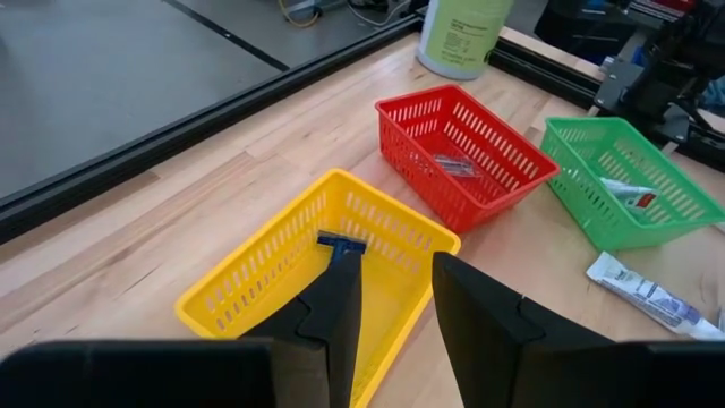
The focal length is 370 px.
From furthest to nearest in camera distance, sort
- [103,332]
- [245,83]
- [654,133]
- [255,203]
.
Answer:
1. [245,83]
2. [654,133]
3. [255,203]
4. [103,332]

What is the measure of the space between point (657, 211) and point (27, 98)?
2198 mm

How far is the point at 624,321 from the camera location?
1.003ft

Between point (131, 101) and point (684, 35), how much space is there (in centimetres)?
194.9

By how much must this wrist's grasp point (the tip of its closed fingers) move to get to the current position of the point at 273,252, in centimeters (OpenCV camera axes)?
(-7.4, 1.2, 14.6)

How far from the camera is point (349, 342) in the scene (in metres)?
0.082

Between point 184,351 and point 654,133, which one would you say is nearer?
point 184,351

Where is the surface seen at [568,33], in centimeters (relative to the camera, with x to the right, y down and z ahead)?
(126.3, -108.4, 226.2)

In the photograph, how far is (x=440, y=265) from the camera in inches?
3.80

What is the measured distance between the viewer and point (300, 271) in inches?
11.15

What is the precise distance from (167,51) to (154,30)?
0.263 metres

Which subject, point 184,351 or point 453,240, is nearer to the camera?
point 184,351

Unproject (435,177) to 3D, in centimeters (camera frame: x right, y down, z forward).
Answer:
(6.2, -2.6, 32.4)

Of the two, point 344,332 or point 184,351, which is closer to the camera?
point 184,351

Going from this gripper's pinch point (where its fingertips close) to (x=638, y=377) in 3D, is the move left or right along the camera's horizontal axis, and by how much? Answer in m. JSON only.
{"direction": "right", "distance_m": 0.017}

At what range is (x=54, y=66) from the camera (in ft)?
5.754

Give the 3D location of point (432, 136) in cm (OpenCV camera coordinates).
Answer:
(7.7, -8.2, 42.6)

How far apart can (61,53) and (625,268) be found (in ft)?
8.040

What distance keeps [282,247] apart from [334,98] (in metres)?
0.251

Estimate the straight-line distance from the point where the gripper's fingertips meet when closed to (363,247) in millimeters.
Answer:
184

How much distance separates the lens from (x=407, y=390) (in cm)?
24.2

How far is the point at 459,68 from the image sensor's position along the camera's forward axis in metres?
0.518

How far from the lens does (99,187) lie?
300mm

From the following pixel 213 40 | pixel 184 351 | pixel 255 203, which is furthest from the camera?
pixel 213 40

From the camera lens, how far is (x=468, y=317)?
78 millimetres

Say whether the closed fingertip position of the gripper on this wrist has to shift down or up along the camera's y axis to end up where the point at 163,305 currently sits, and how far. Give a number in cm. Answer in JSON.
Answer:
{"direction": "down", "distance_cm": 4.9}

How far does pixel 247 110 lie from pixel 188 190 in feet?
0.401
